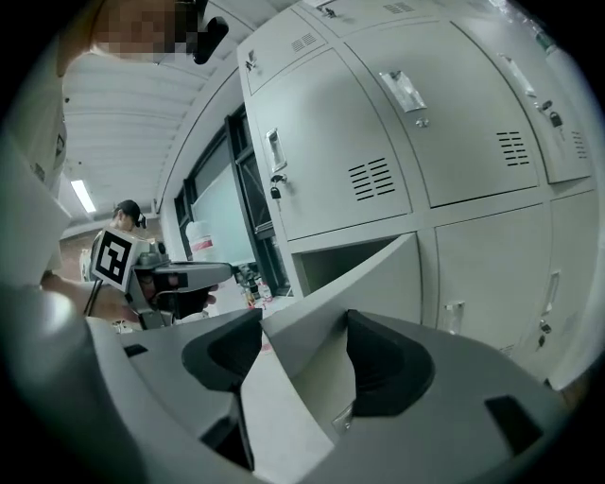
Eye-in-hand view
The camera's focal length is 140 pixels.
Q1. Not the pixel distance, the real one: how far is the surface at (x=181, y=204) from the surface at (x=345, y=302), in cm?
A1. Approximately 398.1 cm.

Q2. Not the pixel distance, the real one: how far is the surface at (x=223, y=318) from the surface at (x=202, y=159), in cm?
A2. Approximately 272.4 cm.

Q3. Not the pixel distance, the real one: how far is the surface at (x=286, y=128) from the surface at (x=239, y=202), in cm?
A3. Approximately 127.4 cm.

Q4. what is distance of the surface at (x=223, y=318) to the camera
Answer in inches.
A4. Somewhere near 2.7 in.

